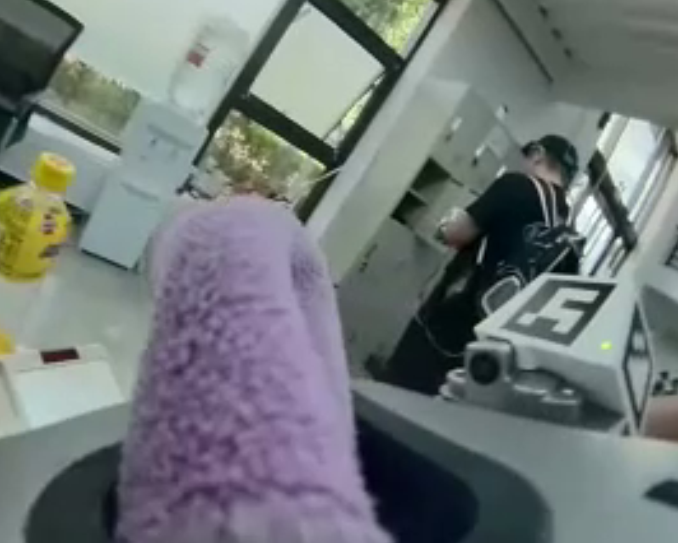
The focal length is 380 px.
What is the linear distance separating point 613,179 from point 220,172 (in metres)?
5.054

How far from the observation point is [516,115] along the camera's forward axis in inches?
115.31

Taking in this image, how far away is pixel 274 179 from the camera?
257.7 centimetres

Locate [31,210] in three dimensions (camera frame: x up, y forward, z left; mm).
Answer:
(37, 229, 227)

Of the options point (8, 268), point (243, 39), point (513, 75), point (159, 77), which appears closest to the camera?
point (8, 268)

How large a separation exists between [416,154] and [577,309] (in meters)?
2.115

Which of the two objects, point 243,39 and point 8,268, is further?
point 243,39

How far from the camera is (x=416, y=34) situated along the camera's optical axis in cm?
244.2

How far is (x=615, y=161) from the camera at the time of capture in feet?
14.751

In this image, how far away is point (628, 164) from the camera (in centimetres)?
469.9

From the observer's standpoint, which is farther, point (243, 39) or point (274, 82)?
point (274, 82)

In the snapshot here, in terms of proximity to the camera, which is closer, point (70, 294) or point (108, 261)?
point (70, 294)

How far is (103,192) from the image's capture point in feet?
5.083

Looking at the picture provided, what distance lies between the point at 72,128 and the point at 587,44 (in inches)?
145.00

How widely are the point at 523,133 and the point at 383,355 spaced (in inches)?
85.49

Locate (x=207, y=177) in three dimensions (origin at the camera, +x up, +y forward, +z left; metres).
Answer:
(0.573, 2.232, 0.810)

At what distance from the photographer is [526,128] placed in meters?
3.059

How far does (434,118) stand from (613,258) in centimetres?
527.4

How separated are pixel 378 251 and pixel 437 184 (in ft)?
1.792

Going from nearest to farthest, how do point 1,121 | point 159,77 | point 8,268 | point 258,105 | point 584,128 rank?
1. point 8,268
2. point 1,121
3. point 159,77
4. point 258,105
5. point 584,128

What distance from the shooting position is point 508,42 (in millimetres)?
2544

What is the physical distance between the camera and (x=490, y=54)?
2516 mm

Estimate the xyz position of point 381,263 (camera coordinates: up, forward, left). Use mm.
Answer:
(43, 2327, -252)
